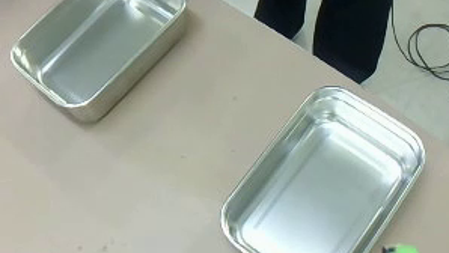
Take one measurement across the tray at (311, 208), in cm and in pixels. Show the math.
Real size ≈ 13.7 cm
Edge pixels: (267, 149), (381, 231)
Apparent size = √((381 - 267)² + (231 - 149)²) = 140 px
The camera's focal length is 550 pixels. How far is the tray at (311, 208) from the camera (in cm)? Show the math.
Distance = focal length × real size / apparent size = 550 × 13.7 / 140 = 53.8 cm
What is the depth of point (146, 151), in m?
0.565
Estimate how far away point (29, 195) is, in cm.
55.9
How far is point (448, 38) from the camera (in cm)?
161.9
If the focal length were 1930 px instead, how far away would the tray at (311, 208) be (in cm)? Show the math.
Distance = focal length × real size / apparent size = 1930 × 13.7 / 140 = 188.9 cm
